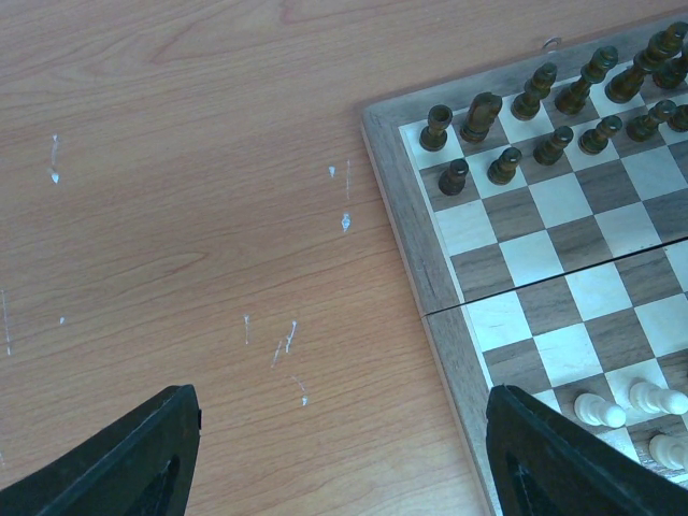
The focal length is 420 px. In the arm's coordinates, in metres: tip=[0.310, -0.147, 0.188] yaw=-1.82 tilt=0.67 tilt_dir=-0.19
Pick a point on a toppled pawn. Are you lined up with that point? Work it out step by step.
Toppled pawn: at (593, 140)
Going straight down, the gripper lands at: (356, 380)
Gap right in the image ≈ 0.146 m
Gap up in the image ≈ 0.141 m
Image right, in the arm's axes = (cos(yaw), sin(yaw)) = (cos(-1.82), sin(-1.82)) = (-0.247, -0.969)
Image up, in the arm's axes = (-sin(yaw), cos(yaw)) = (0.969, -0.247)
Move = gap right × image right + gap up × image up = 0.146 × (-0.247, -0.969) + 0.141 × (0.969, -0.247) = (0.101, -0.176) m
Goal = tip + move = (0.310, -0.147) + (0.101, -0.176) = (0.411, -0.323) m
Length of the move = √(0.101² + (-0.176)²) = 0.203 m
Lined up (within 0.02 m)? 0.203 ≥ 0.02, so no
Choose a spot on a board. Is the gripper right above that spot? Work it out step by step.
Board: at (548, 276)
Going straight down, the gripper lands at: (356, 380)
Gap right in the image ≈ 0.115 m
Gap up in the image ≈ 0.060 m
Image right, in the arm's axes = (cos(yaw), sin(yaw)) = (cos(-1.82), sin(-1.82)) = (-0.247, -0.969)
Image up, in the arm's axes = (-sin(yaw), cos(yaw)) = (0.969, -0.247)
Move = gap right × image right + gap up × image up = 0.115 × (-0.247, -0.969) + 0.060 × (0.969, -0.247) = (0.030, -0.126) m
Goal = tip + move = (0.310, -0.147) + (0.030, -0.126) = (0.340, -0.273) m
Length of the move = √(0.030² + (-0.126)²) = 0.130 m
Lined up (within 0.02 m)? 0.130 ≥ 0.02, so no
